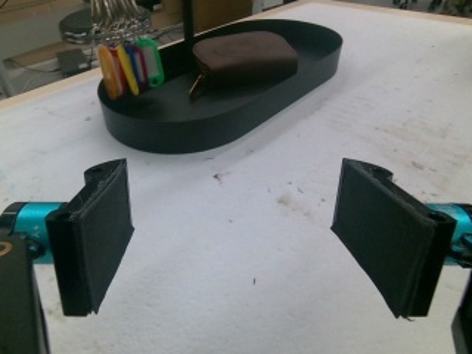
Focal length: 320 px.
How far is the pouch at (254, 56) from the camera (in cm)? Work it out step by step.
Actual size ≈ 10.6 cm
Edges: (200, 67), (294, 48)
Size in pixels = √((294 − 200)² + (67 − 48)²) = 96 px
Distance from the camera = focal length × actual size / size in pixels = 320 × 10.6 / 96 = 35.3 cm
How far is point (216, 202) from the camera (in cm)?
21.5
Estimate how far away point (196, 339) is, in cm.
14.8
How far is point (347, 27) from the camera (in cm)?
48.6
